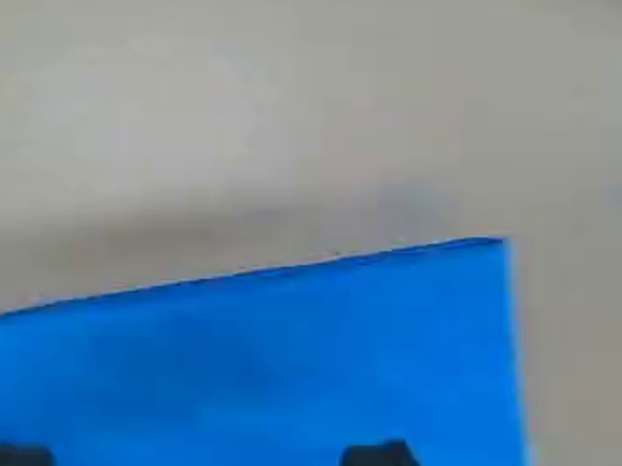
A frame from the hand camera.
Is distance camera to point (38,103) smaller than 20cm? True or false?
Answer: False
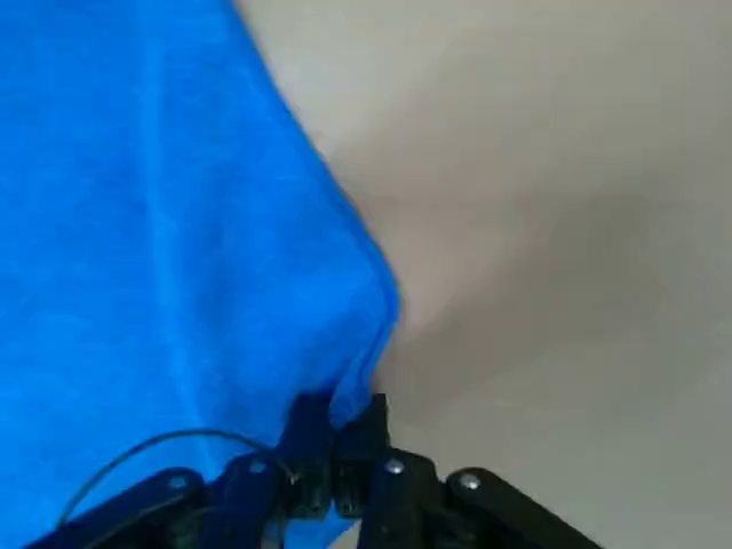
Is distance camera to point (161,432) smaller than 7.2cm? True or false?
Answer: False
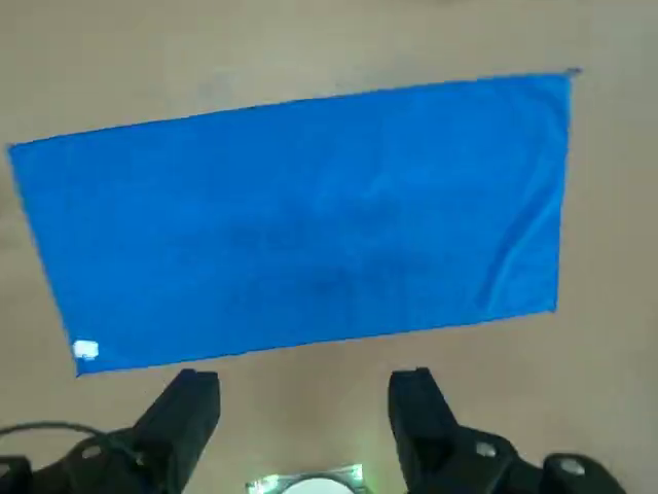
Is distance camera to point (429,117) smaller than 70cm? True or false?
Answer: True
